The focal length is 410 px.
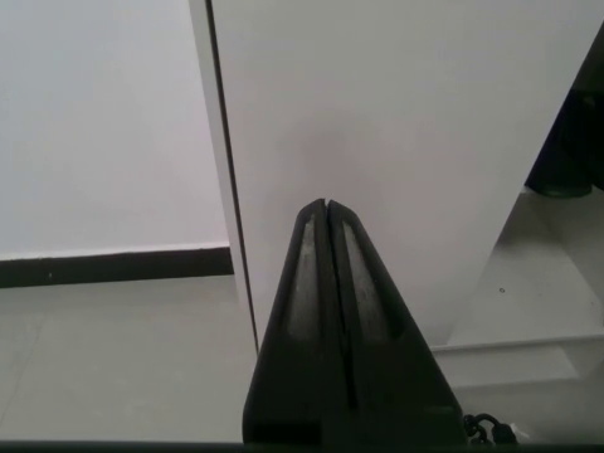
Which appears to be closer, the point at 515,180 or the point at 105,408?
the point at 515,180

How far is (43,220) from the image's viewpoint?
0.659m

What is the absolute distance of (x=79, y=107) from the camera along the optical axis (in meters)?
0.537

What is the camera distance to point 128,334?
682 millimetres

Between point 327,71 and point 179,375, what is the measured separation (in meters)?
0.545

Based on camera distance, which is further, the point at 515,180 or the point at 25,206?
the point at 25,206

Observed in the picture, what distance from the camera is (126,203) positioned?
0.649m

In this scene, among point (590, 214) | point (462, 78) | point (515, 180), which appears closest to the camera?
point (462, 78)

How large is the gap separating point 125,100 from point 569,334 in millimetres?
654

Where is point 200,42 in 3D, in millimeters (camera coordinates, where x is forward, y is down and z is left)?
(225, -101, 56)

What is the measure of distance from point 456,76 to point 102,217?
59.0 centimetres

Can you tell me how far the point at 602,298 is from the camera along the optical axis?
1.860 ft

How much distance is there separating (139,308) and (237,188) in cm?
51.0

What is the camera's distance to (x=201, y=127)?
56.7 centimetres

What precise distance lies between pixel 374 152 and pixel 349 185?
3.2cm

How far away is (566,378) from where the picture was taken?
2.062ft

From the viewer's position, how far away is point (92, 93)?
52.6cm

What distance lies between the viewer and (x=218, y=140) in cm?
26.6

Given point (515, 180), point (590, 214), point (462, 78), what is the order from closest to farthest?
point (462, 78) < point (515, 180) < point (590, 214)

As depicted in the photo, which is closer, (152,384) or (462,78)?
(462,78)

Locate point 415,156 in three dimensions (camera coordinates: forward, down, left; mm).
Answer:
(302, -51, -82)

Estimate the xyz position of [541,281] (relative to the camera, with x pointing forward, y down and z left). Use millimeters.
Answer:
(594, 79, -343)

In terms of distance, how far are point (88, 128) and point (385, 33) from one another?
468mm
